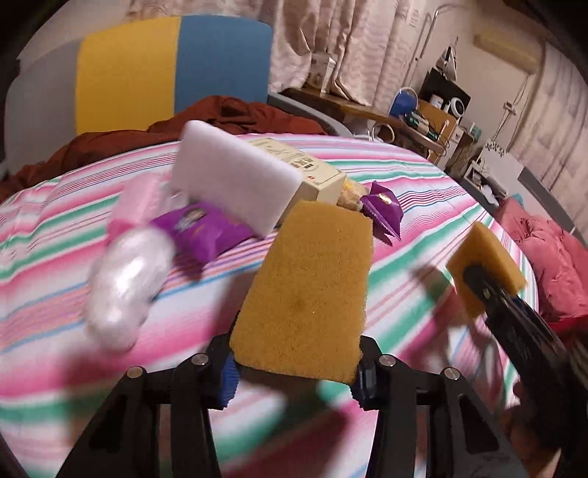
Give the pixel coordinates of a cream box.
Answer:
(304, 173)

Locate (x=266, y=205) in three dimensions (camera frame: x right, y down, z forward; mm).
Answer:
(-18, -36, 156)

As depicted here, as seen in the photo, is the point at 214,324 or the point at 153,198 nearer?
the point at 214,324

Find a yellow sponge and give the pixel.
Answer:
[308, 293]

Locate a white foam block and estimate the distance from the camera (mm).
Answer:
(235, 177), 150 mm

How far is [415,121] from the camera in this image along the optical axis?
4.074ft

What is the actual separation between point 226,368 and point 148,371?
6.0cm

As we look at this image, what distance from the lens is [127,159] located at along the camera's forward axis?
22.7 cm

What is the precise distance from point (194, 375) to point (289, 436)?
2.50 inches

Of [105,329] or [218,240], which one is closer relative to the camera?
[105,329]

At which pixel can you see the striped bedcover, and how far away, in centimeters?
(422, 235), 24.3 centimeters

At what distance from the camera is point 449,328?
155 millimetres

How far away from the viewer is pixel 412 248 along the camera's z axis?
8.66 inches

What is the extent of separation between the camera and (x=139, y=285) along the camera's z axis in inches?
3.82

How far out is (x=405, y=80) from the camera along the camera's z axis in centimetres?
117.3

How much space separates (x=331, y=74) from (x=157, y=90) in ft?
2.71

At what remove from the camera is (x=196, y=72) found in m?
0.54

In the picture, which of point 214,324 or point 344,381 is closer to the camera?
point 344,381

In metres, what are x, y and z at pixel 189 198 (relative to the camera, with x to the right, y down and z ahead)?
(-0.079, -0.044, 0.157)

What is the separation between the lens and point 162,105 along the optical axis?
55.0 centimetres

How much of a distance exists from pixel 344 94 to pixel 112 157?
43.79 inches
